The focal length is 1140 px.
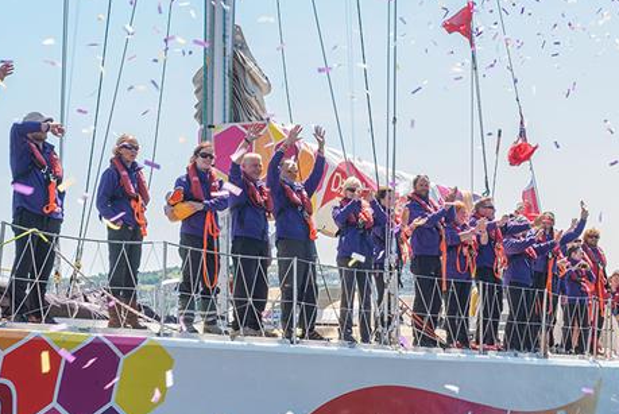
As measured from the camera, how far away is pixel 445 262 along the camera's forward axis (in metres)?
10.7

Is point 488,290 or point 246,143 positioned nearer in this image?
point 246,143

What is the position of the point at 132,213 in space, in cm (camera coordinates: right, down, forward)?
(-120, 5, 774)

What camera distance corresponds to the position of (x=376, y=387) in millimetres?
8959

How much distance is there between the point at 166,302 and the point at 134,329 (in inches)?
11.0

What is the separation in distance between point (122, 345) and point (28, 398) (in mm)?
712

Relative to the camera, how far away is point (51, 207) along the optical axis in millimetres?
7230

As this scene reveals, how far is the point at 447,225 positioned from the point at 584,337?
3.46 m

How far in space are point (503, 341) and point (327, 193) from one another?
2.56m

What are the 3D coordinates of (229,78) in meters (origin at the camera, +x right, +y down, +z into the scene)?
(-0.72, -1.16, 10.27)

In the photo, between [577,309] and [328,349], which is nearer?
[328,349]

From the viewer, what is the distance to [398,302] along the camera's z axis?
30.9 feet

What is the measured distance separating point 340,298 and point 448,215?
5.81ft

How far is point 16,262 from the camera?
277 inches

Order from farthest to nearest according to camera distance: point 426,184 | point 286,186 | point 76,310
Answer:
point 426,184
point 286,186
point 76,310

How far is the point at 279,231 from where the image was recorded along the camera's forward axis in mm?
8917

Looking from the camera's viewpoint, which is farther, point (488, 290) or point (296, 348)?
point (488, 290)

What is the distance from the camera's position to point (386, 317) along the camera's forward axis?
9486 mm

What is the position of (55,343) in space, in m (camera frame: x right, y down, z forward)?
(-1.48, 0.79, 6.59)

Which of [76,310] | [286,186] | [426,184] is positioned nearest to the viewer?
[76,310]

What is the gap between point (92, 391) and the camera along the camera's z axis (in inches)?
268

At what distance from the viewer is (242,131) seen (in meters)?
9.86

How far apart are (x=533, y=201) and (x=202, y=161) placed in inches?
346
